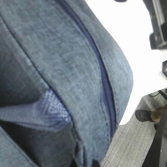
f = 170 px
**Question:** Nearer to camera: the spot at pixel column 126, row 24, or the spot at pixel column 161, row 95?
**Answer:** That would be the spot at pixel column 126, row 24.

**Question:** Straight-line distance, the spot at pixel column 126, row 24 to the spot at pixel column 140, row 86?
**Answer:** It comes to 24.6 centimeters.

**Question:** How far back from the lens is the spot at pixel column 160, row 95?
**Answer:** I'd say 181.8 centimeters.

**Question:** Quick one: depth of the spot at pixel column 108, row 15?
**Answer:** 58.1 centimeters, roughly.

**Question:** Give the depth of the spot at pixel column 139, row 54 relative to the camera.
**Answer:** 60.5 centimeters or so.

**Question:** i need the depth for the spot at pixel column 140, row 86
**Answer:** Around 53.0 centimeters.

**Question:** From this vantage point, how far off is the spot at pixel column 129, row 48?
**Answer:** Around 57.8 centimeters.

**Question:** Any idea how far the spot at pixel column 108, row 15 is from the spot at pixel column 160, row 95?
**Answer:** approx 147.1 centimeters

